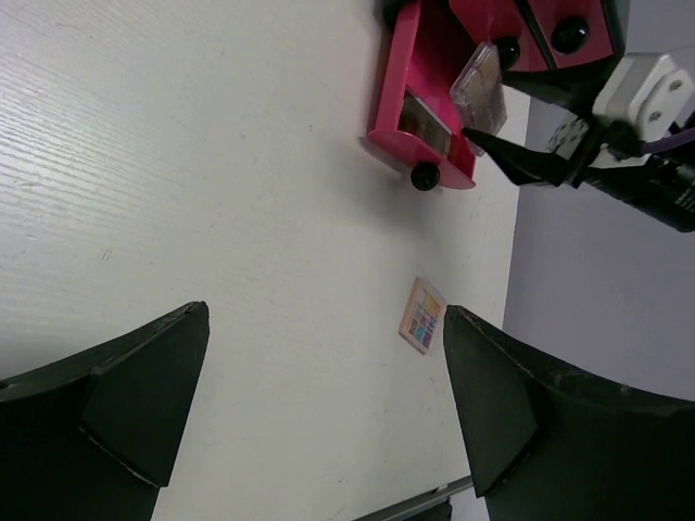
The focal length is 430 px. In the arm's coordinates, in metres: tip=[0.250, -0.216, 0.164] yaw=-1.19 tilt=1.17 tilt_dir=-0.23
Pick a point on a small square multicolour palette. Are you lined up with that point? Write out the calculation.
Small square multicolour palette: at (426, 308)
Where the gripper would land if lowered vertically: (121, 289)
Error right in the picture ≈ 0.347 m
Error up in the picture ≈ -0.046 m
Picture right, in the arm's axes = (cos(yaw), sin(yaw)) = (cos(-1.19), sin(-1.19)) = (0.372, -0.928)
Picture up, in the arm's axes = (-sin(yaw), cos(yaw)) = (0.928, 0.372)
Move = error right × picture right + error up × picture up = 0.347 × (0.372, -0.928) + (-0.046) × (0.928, 0.372) = (0.086, -0.339) m
New position = tip + move = (0.250, -0.216) + (0.086, -0.339) = (0.336, -0.555) m
Length of the move = √(0.086² + (-0.339)²) = 0.350 m
Lined up (within 0.02 m)? 0.350 ≥ 0.02, so no
